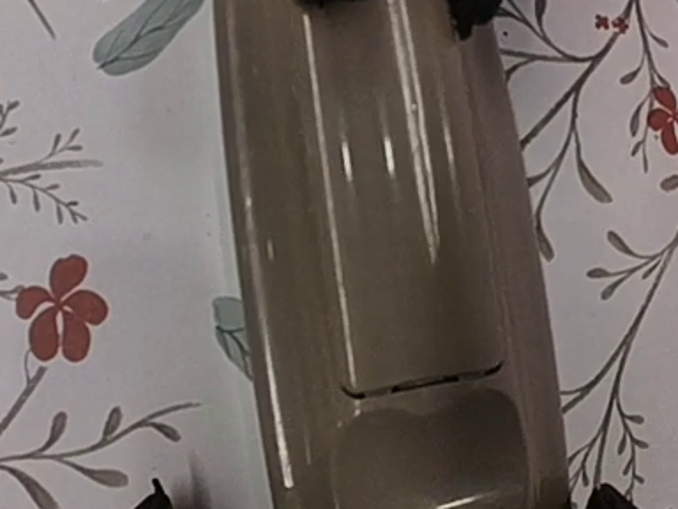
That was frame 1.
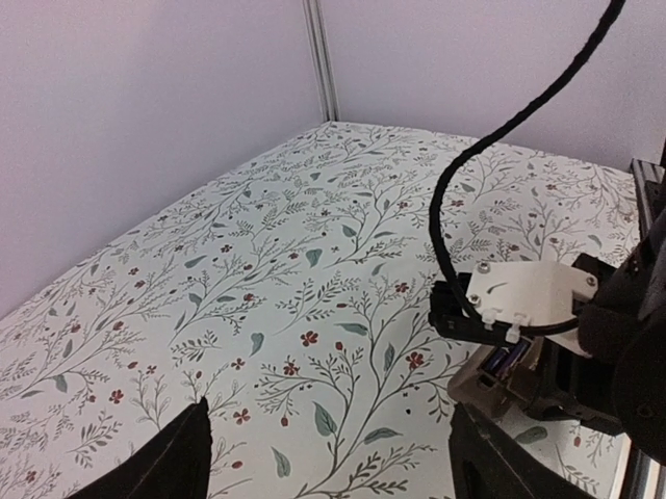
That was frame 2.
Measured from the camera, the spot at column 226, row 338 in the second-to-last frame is four inches away.
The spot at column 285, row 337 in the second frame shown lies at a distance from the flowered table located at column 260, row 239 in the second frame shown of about seven inches.
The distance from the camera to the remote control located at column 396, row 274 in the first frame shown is three inches.
